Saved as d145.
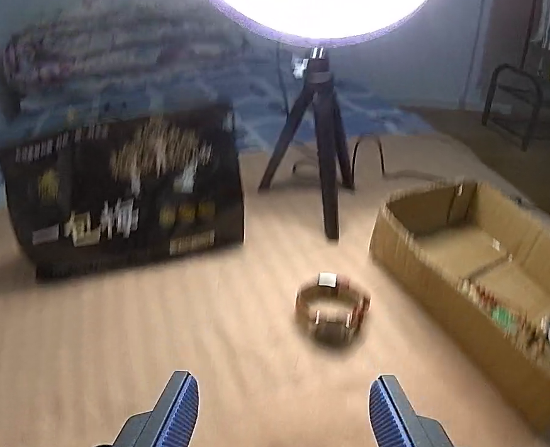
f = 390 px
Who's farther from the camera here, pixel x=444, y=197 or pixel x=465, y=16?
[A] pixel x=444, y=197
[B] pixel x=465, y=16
[B] pixel x=465, y=16
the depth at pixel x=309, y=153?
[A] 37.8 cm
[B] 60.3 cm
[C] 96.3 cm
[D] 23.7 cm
[B] 60.3 cm
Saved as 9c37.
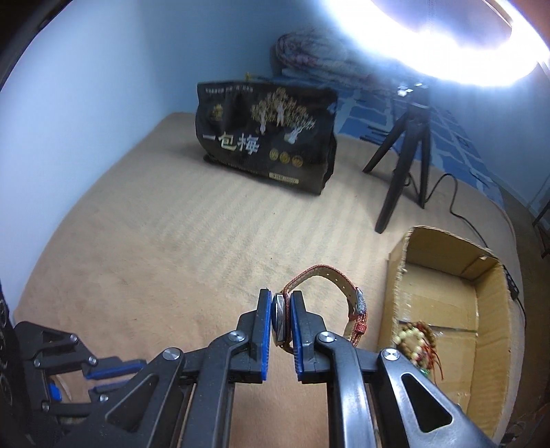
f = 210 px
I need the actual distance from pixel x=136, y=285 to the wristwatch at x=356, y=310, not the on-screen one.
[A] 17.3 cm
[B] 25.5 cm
[B] 25.5 cm
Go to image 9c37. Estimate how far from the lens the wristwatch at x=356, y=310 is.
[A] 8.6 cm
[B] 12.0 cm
[B] 12.0 cm
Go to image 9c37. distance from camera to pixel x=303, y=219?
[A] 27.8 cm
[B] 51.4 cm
[A] 27.8 cm
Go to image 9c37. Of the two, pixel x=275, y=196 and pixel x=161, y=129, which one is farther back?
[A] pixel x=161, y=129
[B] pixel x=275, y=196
[A] pixel x=161, y=129
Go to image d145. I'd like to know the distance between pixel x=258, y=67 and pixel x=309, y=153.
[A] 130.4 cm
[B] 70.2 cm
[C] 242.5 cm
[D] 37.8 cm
[B] 70.2 cm
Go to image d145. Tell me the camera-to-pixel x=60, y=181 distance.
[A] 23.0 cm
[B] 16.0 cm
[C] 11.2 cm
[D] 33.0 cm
[D] 33.0 cm
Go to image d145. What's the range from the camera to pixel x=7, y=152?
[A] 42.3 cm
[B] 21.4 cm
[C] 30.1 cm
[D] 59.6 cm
[C] 30.1 cm
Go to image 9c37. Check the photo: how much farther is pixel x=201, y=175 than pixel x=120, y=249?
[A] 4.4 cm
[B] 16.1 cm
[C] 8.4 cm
[C] 8.4 cm
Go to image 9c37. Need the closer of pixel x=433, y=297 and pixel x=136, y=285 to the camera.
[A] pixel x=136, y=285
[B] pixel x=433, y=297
[B] pixel x=433, y=297
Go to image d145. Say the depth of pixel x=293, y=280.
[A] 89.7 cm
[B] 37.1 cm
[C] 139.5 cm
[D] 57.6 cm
[B] 37.1 cm
